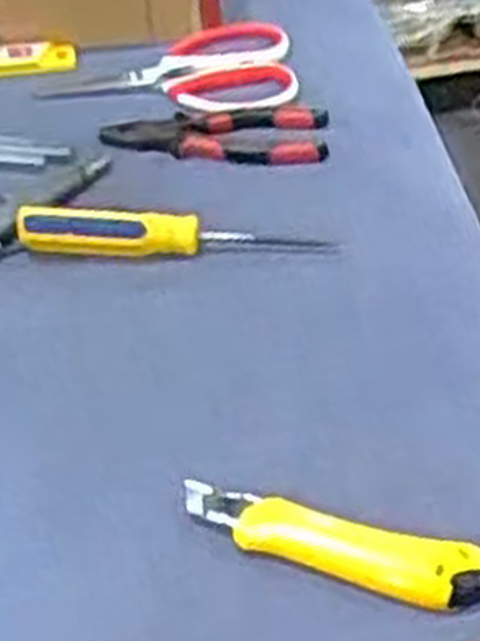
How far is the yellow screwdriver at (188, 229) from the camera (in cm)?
78.4
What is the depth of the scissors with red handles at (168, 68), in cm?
89.1
